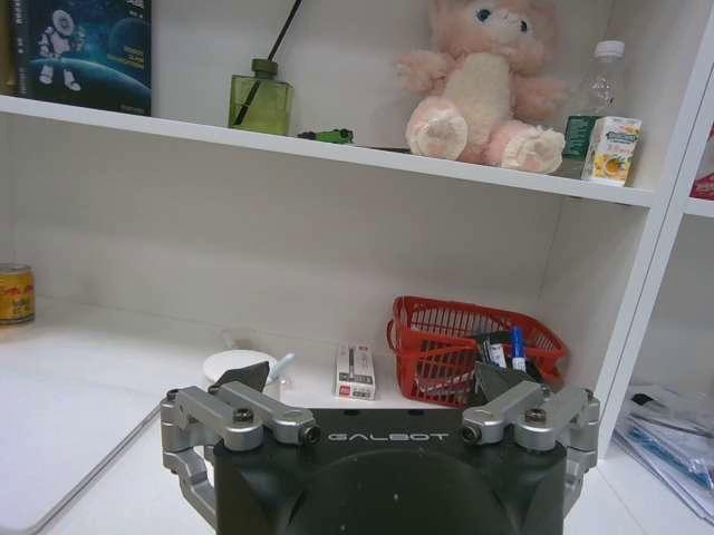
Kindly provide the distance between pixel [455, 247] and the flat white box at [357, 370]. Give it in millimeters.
271mm

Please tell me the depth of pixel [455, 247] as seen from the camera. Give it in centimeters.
75cm

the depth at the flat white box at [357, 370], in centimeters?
66cm

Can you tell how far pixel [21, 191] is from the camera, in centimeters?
78cm

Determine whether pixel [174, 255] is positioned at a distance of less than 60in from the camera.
Yes

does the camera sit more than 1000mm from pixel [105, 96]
No

